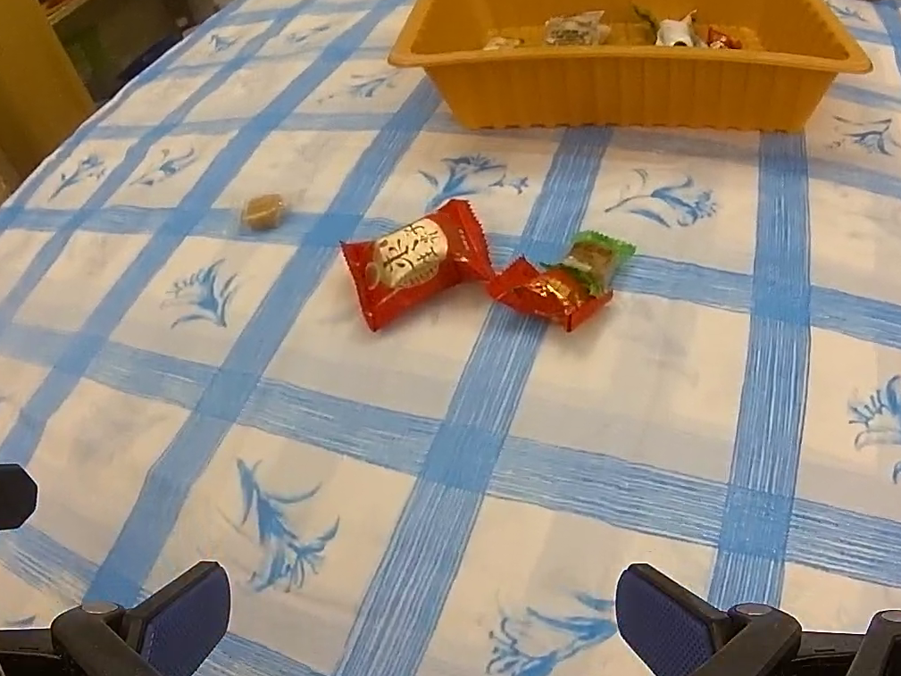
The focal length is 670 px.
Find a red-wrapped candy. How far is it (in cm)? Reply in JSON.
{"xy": [396, 271], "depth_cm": 29.9}
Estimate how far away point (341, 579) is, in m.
0.244
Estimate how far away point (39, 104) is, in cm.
97.5
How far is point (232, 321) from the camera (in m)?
0.338
